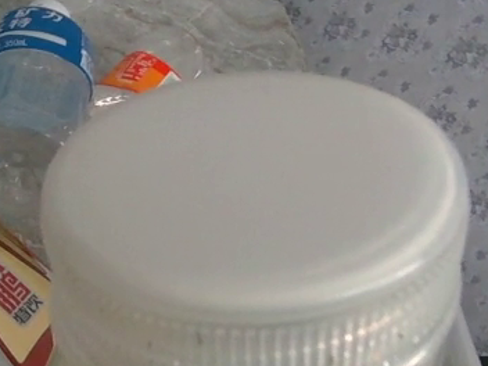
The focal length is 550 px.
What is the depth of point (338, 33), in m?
0.739
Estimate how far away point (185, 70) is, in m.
0.418
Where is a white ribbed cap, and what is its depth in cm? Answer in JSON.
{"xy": [254, 230], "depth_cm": 5.9}
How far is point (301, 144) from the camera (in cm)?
7.1
